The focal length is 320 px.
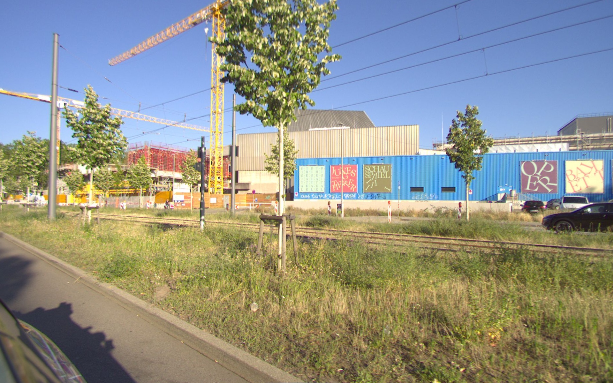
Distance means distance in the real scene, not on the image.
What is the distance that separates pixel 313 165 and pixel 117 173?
4216cm

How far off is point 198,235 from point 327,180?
42849 millimetres

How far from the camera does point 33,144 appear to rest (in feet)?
66.7

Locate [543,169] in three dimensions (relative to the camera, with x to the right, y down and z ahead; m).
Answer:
(33.17, -2.81, 43.61)

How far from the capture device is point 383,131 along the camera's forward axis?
68.9 meters

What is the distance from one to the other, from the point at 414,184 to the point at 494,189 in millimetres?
10743

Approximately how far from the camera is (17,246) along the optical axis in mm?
9869

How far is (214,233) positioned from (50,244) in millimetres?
5051

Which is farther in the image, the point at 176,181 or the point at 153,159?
the point at 176,181

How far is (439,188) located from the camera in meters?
47.2

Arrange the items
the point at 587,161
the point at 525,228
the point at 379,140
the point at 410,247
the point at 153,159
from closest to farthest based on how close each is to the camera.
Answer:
the point at 410,247, the point at 525,228, the point at 587,161, the point at 153,159, the point at 379,140

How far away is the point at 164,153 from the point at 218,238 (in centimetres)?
6456

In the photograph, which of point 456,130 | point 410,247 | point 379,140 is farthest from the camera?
point 379,140

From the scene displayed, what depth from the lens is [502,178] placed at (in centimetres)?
4503

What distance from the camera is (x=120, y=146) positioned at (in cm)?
1361

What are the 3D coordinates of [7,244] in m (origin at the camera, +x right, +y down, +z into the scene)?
(-9.87, 1.76, 10.69)

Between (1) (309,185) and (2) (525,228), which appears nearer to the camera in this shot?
(2) (525,228)

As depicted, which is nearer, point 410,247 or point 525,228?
point 410,247

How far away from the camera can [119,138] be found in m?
13.5

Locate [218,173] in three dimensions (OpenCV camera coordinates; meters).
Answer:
(-18.98, -3.77, 72.63)

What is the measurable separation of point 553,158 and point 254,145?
2251 inches

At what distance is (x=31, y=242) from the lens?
1035 cm

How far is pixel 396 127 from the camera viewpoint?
6811cm
